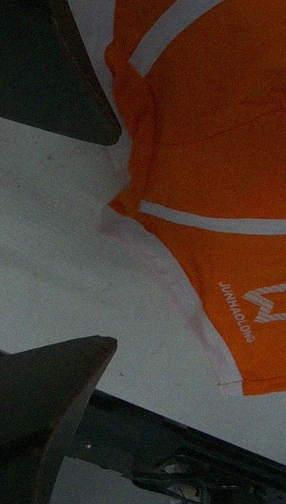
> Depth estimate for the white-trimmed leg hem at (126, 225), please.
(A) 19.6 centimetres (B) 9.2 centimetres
(A) 19.6 centimetres
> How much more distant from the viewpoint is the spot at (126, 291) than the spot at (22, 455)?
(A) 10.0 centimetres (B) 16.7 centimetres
(B) 16.7 centimetres
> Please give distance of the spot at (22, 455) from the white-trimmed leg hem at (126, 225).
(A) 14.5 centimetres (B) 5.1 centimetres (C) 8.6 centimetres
(A) 14.5 centimetres
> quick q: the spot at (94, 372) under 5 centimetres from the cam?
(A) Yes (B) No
(B) No
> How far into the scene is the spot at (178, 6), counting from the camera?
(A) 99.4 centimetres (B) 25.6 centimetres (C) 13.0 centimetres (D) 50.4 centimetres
(C) 13.0 centimetres
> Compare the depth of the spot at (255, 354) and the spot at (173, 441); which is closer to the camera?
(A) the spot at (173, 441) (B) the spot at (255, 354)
(B) the spot at (255, 354)
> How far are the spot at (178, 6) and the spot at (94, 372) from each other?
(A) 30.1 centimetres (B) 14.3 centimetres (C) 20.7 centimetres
(B) 14.3 centimetres
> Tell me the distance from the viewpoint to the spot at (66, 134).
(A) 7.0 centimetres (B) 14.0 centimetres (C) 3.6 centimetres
(B) 14.0 centimetres
